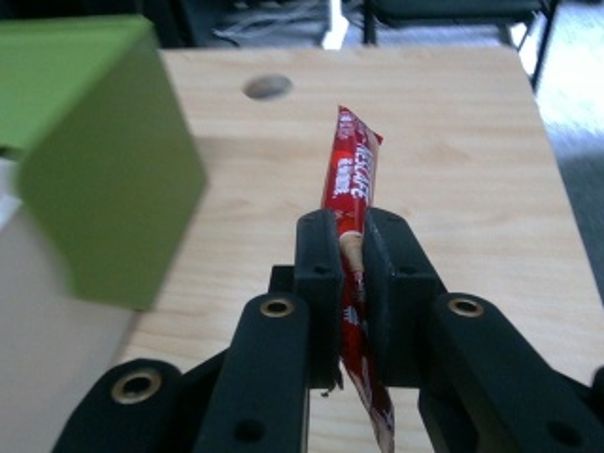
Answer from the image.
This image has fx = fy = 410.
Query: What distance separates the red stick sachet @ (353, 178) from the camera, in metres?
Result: 0.131 m
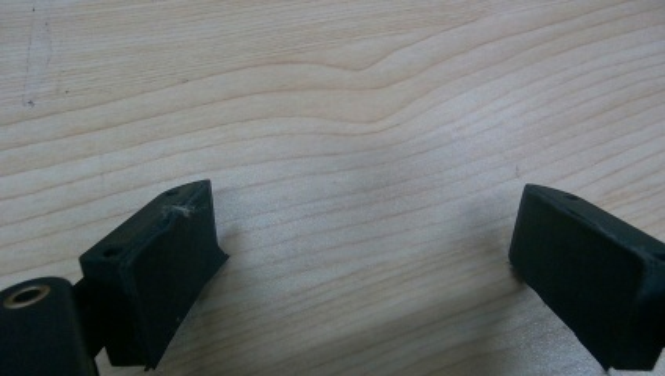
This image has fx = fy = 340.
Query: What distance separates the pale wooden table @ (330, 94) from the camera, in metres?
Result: 0.127 m
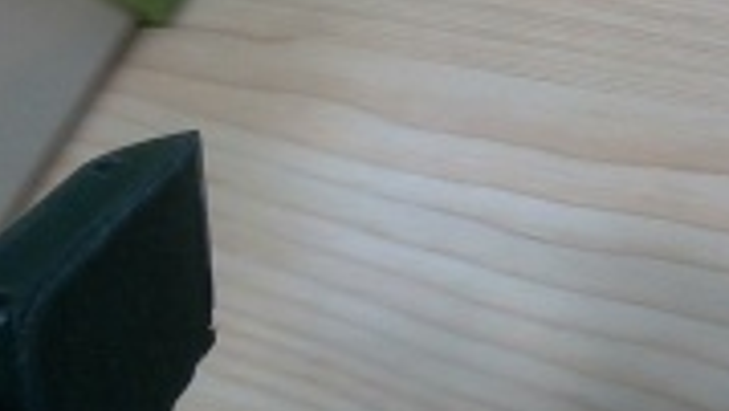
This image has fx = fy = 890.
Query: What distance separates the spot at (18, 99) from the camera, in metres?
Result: 0.205 m
